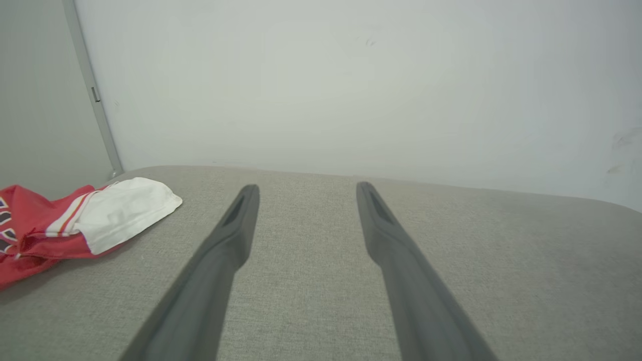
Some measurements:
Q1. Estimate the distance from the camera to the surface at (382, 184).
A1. 0.466 metres.

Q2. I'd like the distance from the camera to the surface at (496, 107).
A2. 0.581 metres or so.

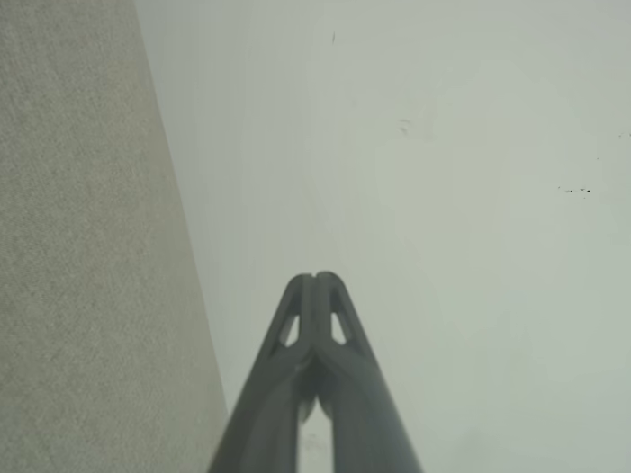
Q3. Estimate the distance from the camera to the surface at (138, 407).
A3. 0.294 metres.

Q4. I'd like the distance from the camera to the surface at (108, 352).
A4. 0.259 metres or so.

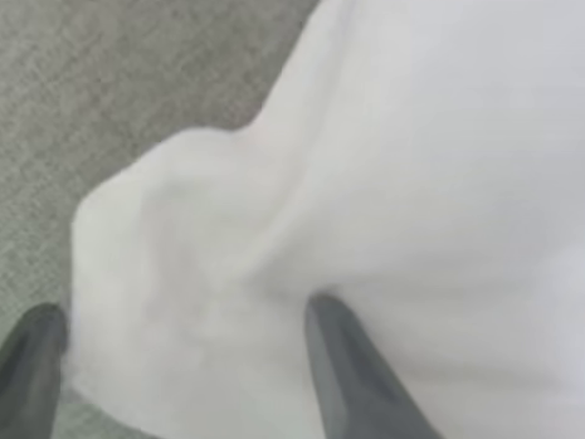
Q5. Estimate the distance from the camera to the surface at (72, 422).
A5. 0.107 metres.

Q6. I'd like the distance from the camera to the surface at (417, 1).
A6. 0.099 metres or so.

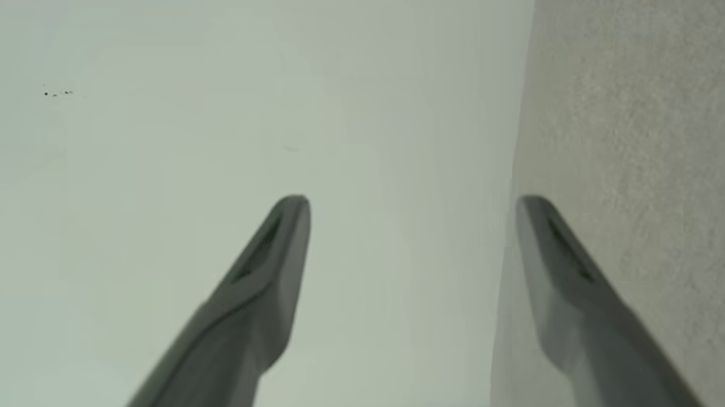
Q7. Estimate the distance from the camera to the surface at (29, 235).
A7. 0.708 metres.

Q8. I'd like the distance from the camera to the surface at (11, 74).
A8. 0.590 metres or so.

